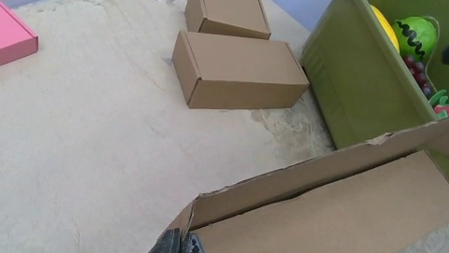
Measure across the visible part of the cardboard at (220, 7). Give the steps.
Actual size ≈ 12.4 cm
Opposite edges: (187, 3), (265, 13)
Apparent size = √((265 − 187)² + (13 − 3)²) = 79 px
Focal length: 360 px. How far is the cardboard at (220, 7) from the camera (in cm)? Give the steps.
Distance from the camera = focal length × actual size / apparent size = 360 × 12.4 / 79 = 56.5 cm
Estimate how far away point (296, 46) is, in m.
0.676
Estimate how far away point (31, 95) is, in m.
0.421
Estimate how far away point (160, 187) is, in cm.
41.7
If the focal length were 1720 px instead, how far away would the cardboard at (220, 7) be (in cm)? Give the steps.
Distance from the camera = focal length × actual size / apparent size = 1720 × 12.4 / 79 = 270.0 cm
